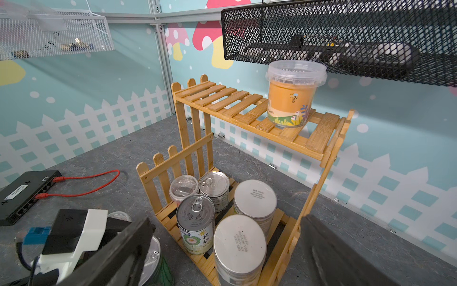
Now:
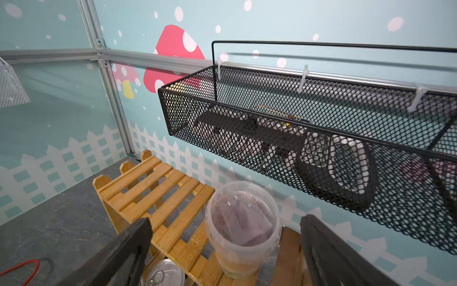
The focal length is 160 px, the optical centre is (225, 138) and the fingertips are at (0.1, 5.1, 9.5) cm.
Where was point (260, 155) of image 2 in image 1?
[306, 58]
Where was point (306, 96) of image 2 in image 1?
[350, 23]
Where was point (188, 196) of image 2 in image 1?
[240, 99]
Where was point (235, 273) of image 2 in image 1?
[287, 118]
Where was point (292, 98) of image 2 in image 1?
[336, 28]
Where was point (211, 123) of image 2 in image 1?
[260, 47]
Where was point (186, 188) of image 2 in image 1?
[238, 94]
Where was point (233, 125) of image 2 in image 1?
[280, 46]
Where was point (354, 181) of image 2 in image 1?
[396, 59]
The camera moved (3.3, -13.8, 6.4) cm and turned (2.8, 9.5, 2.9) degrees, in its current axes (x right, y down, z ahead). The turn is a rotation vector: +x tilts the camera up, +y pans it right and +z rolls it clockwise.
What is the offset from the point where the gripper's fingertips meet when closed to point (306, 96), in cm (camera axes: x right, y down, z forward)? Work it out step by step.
Match in image 1: (350, 23)
Lens distortion: small, but non-square pixels can throw off triangulation
Depth ≈ 28.3 cm
Right of the camera ≈ 14.4 cm
Down from the camera ≈ -6.9 cm
Offset = (right, down, depth) - fingertips = (14.4, -6.9, 28.3) - (0.1, 5.1, 9.5) = (14.3, -12.0, 18.8) cm
Between the fingers? no
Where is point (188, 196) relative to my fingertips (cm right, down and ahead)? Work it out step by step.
Match in image 1: (240, 99)
Lens distortion: small, but non-square pixels can throw off triangulation
Depth ≈ 25.3 cm
Right of the camera ≈ -5.8 cm
Down from the camera ≈ 8.5 cm
Offset = (right, down, depth) - fingertips = (-5.8, 8.5, 25.3) - (0.1, 5.1, 9.5) = (-5.9, 3.4, 15.8) cm
Between the fingers? no
